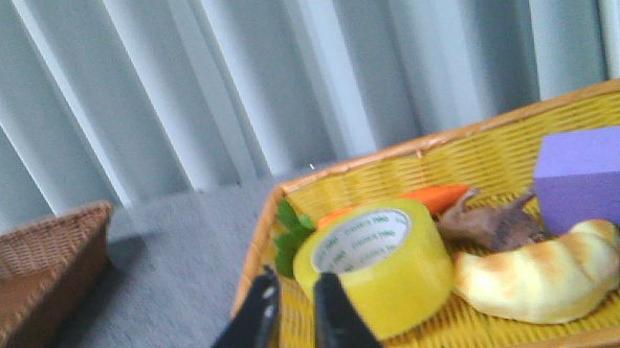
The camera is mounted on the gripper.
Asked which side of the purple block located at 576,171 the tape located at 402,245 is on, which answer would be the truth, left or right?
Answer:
left
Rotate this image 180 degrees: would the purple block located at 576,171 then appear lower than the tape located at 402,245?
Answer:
yes
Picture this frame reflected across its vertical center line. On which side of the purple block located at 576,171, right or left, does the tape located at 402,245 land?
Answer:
right
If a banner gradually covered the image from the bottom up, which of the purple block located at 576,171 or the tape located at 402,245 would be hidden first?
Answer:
the tape
